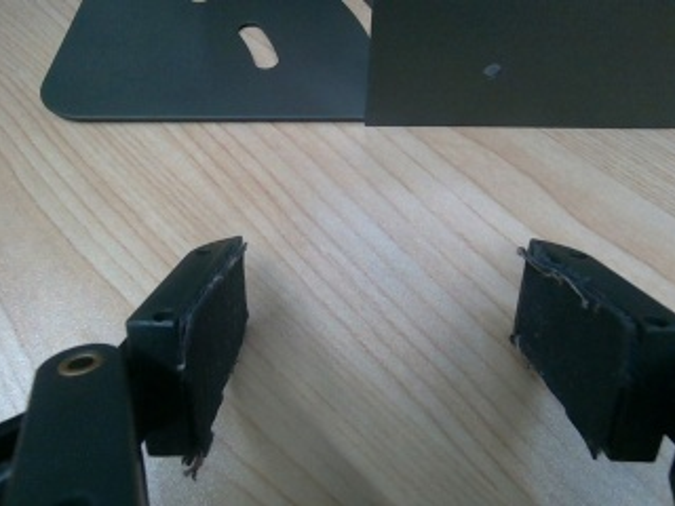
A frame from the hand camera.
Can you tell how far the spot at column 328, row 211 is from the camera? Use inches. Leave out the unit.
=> 4.8
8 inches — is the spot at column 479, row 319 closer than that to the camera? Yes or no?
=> yes
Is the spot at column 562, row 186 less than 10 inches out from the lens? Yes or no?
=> yes
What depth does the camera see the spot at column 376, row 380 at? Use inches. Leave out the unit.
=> 3.9
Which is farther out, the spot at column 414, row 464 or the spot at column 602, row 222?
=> spot at column 602, row 222
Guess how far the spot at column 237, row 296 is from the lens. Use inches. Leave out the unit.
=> 3.5
